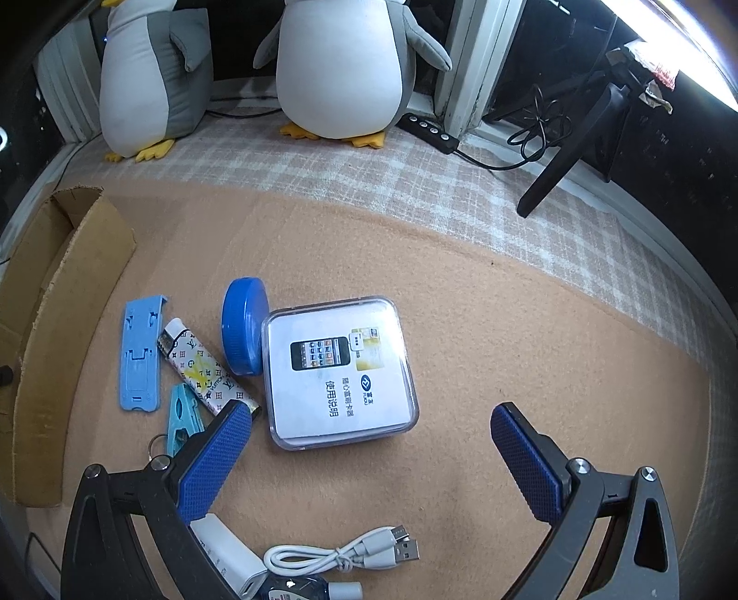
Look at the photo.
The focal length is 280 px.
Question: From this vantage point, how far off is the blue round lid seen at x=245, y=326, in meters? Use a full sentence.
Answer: The depth of the blue round lid seen at x=245, y=326 is 0.116 m.

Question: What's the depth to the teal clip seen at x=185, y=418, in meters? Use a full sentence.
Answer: The distance from the camera to the teal clip seen at x=185, y=418 is 0.123 m.

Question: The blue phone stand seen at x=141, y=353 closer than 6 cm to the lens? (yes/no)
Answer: No

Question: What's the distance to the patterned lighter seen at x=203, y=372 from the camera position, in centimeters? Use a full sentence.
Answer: The estimated depth of the patterned lighter seen at x=203, y=372 from the camera is 13.8 cm.

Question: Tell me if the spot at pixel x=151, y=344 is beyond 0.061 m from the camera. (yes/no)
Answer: Yes

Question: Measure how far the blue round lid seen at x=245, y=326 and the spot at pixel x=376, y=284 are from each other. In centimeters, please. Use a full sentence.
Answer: Going straight from the blue round lid seen at x=245, y=326 to the spot at pixel x=376, y=284 covers 8.9 cm.

